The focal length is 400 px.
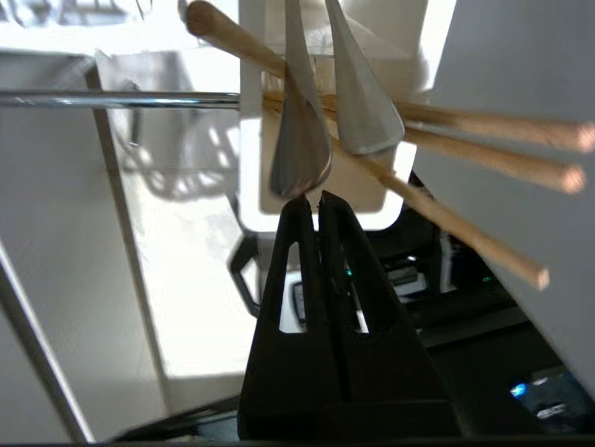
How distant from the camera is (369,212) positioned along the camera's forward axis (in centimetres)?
21.1

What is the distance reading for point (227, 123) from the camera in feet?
2.601

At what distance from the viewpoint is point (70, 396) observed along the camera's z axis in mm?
549

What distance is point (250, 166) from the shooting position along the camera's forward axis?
183 millimetres

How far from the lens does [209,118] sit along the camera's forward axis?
78.1 centimetres

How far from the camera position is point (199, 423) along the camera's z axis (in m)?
0.375

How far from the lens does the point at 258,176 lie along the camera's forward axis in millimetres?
184

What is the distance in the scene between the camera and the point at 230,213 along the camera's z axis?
3.026ft

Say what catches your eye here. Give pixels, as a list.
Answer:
- metal handle (299, 136)
